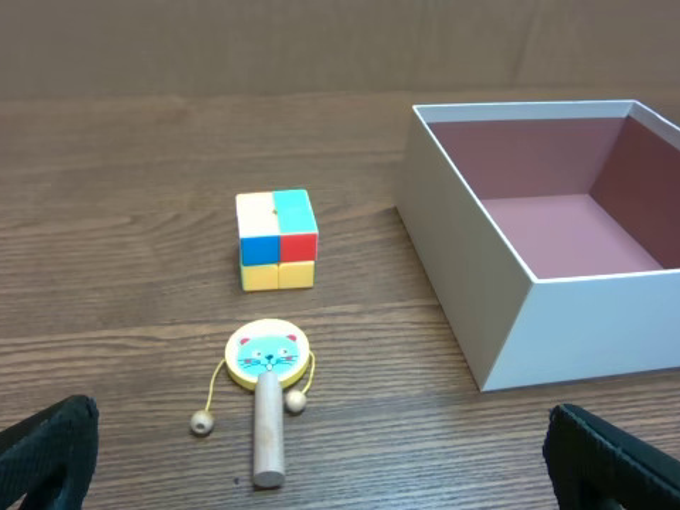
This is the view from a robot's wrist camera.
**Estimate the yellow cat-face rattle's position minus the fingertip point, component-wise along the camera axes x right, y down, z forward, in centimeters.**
(-3.1, 2.5, 17.1)

